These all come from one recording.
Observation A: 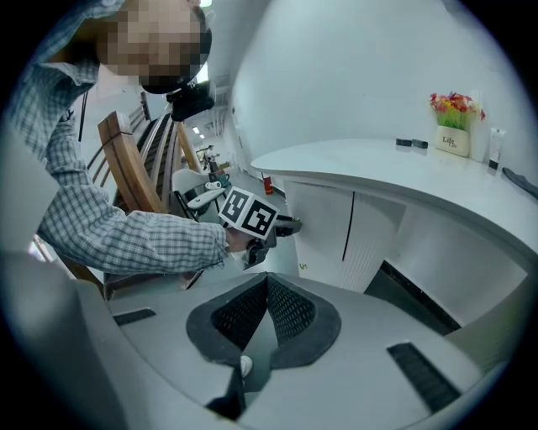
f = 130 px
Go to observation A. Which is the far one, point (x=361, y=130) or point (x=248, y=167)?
Point (x=248, y=167) is farther.
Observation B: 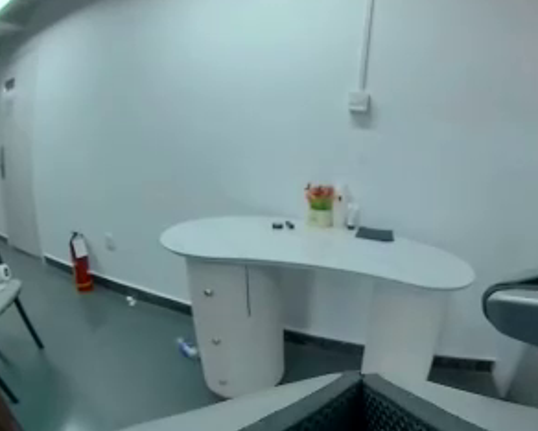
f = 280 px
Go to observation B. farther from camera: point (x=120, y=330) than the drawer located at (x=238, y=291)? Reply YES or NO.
YES.
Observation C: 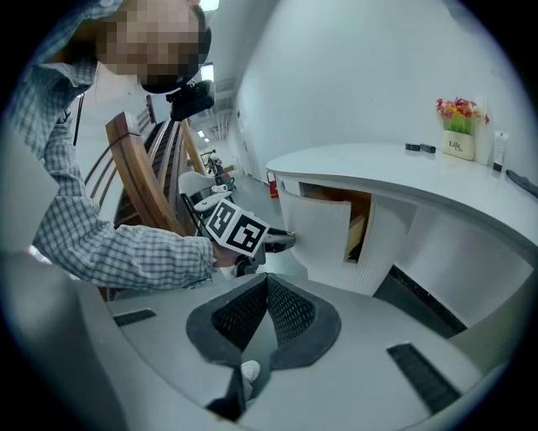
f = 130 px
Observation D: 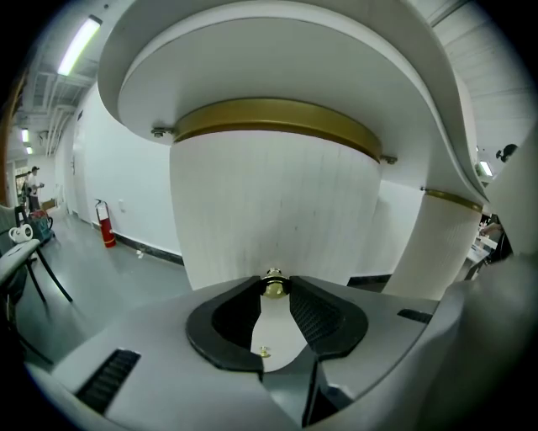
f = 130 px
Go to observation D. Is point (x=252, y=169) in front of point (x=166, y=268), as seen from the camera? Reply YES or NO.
YES.
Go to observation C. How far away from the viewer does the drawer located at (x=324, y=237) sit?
Roughly 0.241 m from the viewpoint.
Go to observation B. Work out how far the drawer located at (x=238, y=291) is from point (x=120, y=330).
My estimate is 1.215 m.
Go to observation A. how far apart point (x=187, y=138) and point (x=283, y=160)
Close to 2.871 m.
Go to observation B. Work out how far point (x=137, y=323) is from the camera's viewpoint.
1.804 m.
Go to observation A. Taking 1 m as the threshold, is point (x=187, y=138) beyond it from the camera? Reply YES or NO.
YES.
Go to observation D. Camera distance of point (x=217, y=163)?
The depth is 0.083 m.
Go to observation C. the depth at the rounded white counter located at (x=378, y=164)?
Maybe 0.167 m.
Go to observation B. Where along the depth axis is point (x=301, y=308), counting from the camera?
Its depth is about 1.481 m.
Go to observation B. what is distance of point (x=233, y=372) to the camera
1.102 m, roughly.
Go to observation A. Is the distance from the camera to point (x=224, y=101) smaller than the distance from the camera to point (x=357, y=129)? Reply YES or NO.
NO.
